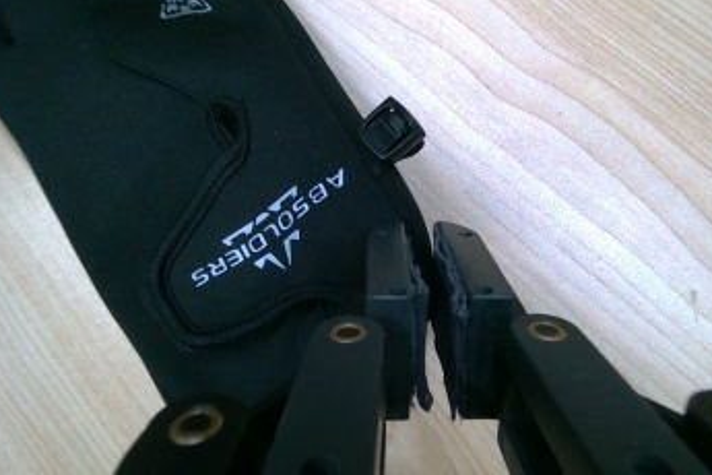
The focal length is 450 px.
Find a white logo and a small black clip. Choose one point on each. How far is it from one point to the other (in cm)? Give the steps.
White logo: pixel (261, 242), depth ≈ 10.6 cm
Small black clip: pixel (389, 131), depth ≈ 11.0 cm
Difference in the image plane ≈ 4.1 cm
Depth difference = 11.0 - 10.6 = 0.4 cm
Distance = √(difference in the image plane² + depth difference²) = √(4.1² + 0.4²) = 4.1 cm
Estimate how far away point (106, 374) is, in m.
0.149
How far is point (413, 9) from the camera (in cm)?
17.3
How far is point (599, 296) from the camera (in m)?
0.150
